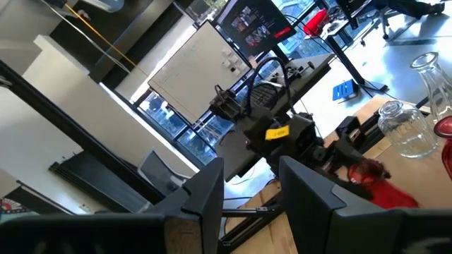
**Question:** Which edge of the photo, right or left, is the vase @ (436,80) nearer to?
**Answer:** right

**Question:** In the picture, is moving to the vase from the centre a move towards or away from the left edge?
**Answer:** away from

